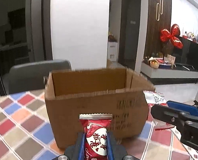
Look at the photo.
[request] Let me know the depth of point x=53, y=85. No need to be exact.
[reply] 33 cm
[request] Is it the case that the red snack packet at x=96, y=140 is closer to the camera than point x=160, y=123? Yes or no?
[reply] yes
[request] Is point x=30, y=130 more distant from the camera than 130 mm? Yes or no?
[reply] yes
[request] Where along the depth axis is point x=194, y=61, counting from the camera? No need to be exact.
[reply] 272 cm
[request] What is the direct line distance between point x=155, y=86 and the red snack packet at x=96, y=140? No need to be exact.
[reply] 242 cm
